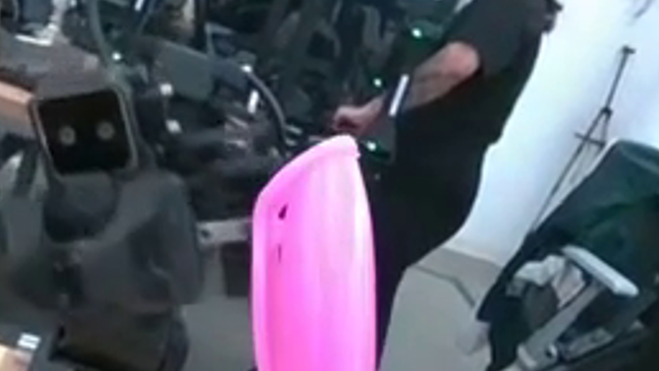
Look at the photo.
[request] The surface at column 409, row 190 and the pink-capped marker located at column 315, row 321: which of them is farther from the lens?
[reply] The surface at column 409, row 190, by depth.
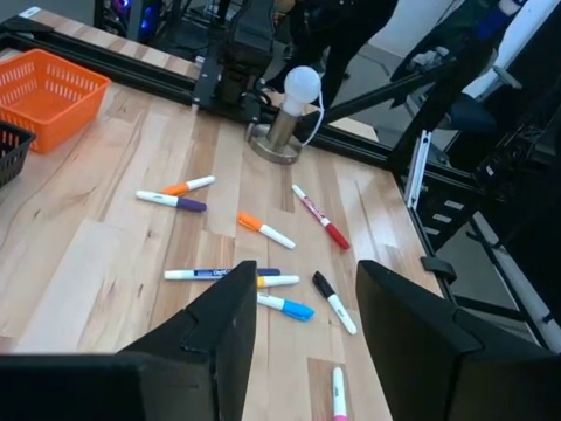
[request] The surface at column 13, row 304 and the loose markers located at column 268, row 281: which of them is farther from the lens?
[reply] The loose markers located at column 268, row 281, by depth.
